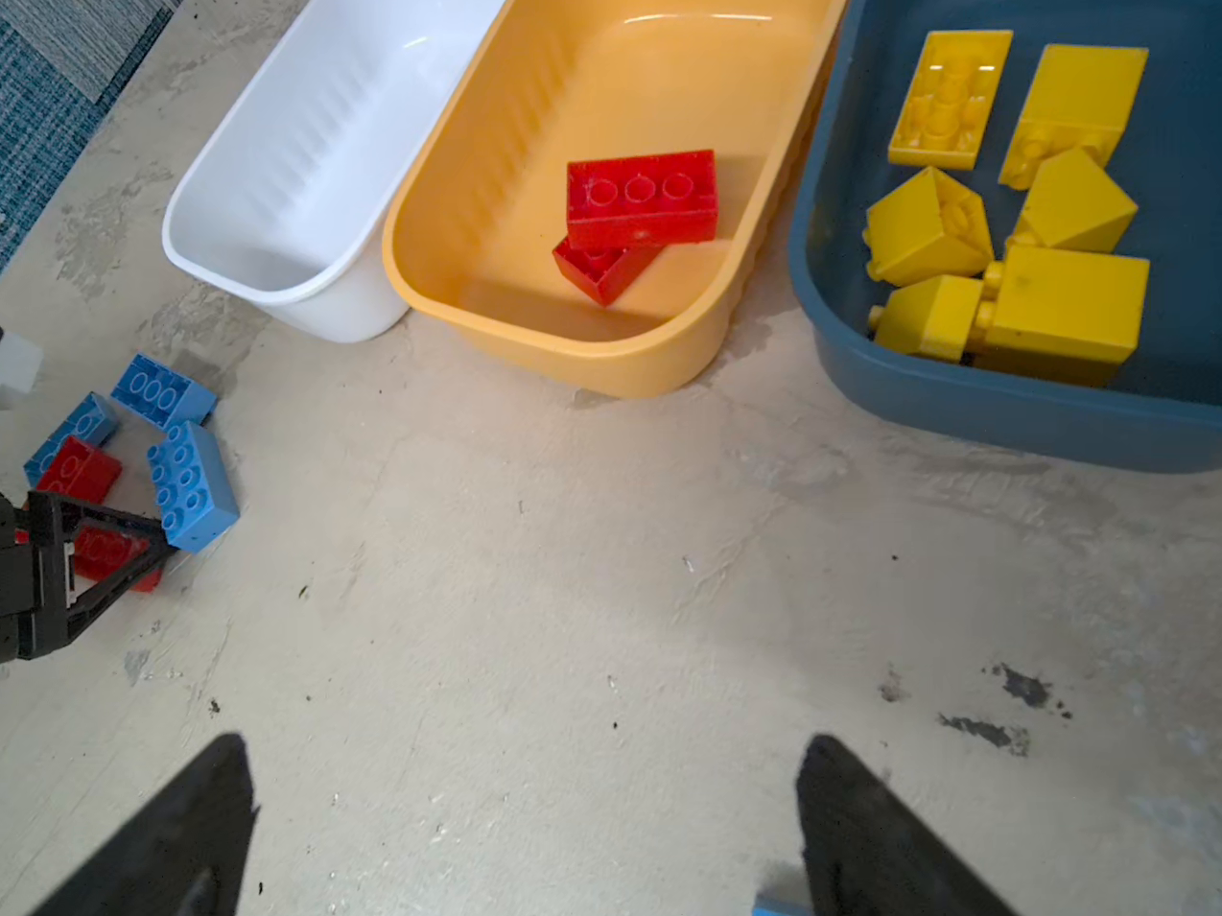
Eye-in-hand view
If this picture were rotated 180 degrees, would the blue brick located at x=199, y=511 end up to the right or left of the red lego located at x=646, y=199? Right
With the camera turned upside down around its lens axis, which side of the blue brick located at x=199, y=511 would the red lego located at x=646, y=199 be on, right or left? Left
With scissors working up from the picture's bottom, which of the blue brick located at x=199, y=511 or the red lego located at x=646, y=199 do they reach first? The blue brick
